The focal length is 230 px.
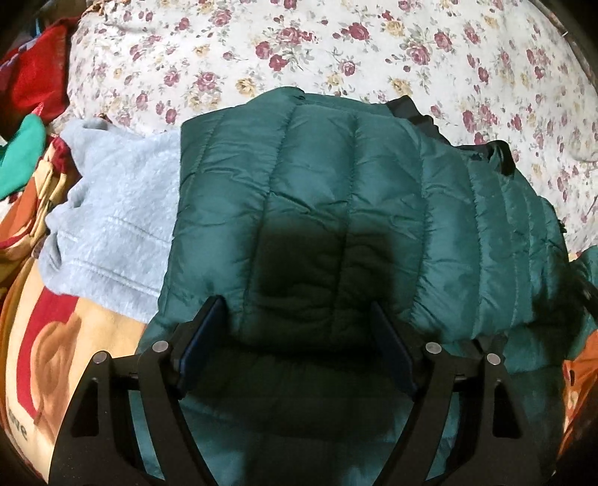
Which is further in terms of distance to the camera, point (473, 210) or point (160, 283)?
point (160, 283)

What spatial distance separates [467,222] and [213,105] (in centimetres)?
27.9

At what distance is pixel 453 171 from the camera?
0.456ft

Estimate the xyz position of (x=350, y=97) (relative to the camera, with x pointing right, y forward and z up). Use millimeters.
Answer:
(58, 206, 158)

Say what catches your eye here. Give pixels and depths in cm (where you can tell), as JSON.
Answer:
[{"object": "white rose-print sheet", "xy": [335, 48], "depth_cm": 18.3}, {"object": "orange-and-red patterned blanket", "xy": [56, 337]}, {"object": "pale blue fleece garment", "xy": [112, 231], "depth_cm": 14.3}, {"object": "quilted green puffer jacket", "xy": [317, 209], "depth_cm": 12.3}]

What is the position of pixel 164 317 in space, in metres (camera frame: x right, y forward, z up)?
(-0.077, 0.114, -0.043)

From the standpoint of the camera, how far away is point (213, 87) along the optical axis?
21.7cm

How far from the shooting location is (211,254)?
0.115 metres

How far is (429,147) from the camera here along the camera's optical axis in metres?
0.146

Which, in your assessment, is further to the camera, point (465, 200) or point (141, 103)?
point (141, 103)

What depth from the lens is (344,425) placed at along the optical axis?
0.091 metres

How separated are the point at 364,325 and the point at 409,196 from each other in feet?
0.265

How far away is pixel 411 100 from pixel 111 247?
0.295 meters

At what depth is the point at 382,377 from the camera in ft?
0.352

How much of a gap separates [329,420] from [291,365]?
0.037m

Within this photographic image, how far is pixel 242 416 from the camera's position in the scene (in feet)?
0.292

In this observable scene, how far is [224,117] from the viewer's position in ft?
0.487

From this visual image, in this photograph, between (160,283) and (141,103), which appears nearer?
(160,283)
